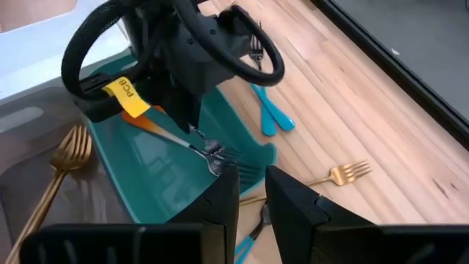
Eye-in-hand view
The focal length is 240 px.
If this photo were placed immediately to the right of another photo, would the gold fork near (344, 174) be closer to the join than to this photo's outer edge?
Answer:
No
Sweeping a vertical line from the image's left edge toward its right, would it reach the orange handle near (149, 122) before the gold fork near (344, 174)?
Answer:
Yes
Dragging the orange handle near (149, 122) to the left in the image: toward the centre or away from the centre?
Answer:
Away from the centre
